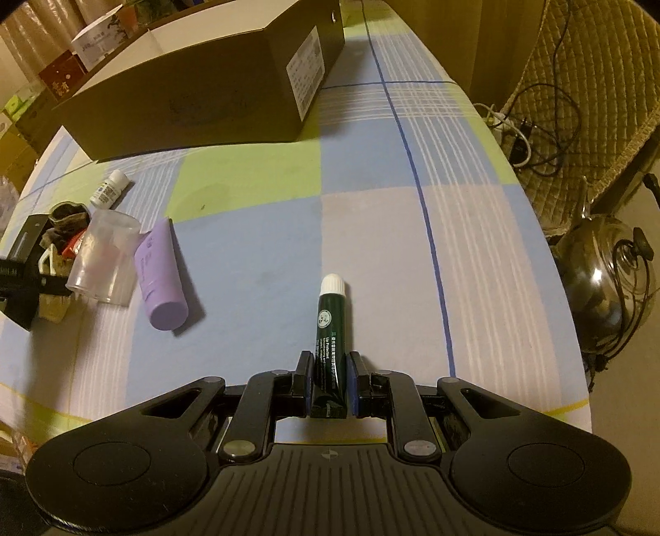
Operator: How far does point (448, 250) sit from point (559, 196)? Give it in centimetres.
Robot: 63.0 centimetres
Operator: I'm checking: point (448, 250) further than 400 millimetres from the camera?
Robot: no
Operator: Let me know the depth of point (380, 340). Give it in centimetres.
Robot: 18.0 centimetres
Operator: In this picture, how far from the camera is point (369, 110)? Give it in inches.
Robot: 10.9 inches
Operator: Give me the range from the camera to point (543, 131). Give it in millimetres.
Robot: 571 millimetres
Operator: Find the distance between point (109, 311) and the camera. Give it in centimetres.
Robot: 21.7 centimetres
